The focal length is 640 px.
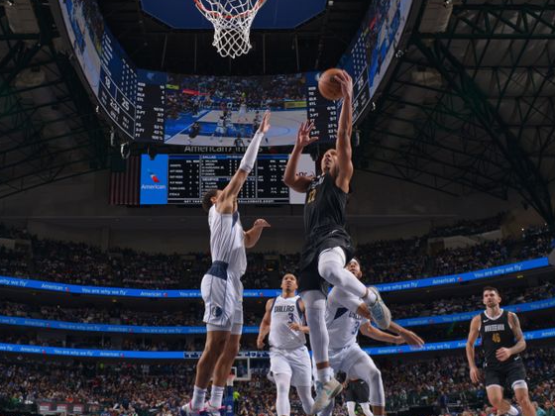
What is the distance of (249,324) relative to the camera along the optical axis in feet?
120

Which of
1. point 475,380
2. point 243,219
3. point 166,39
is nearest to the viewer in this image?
point 475,380

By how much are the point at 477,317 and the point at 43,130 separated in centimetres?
2620

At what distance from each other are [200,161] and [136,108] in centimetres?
402

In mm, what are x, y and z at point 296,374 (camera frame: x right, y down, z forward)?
(242, 2126, 8147)

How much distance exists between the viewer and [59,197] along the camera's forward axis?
3732cm

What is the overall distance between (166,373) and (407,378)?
1275 cm

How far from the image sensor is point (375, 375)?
6.72m

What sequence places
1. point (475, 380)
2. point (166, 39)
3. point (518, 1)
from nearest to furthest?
point (475, 380) → point (518, 1) → point (166, 39)

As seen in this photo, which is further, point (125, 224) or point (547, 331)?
point (125, 224)

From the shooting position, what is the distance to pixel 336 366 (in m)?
7.28

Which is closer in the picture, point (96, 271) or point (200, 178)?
point (200, 178)

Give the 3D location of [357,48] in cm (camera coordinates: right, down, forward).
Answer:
(283, -572, 2326)

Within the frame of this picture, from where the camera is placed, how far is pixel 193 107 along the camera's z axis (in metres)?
23.7

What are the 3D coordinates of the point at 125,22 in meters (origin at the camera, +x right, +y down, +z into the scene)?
(-6.15, -7.51, 25.59)

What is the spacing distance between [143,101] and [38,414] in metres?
15.1

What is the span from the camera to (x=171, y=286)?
35.9 m

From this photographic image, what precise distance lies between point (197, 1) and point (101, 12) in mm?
11615

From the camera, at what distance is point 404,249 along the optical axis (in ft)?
125

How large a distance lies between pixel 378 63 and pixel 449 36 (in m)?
2.47

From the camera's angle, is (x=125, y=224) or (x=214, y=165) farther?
(x=125, y=224)

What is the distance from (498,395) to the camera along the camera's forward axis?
843cm

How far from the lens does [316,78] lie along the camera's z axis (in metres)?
24.4
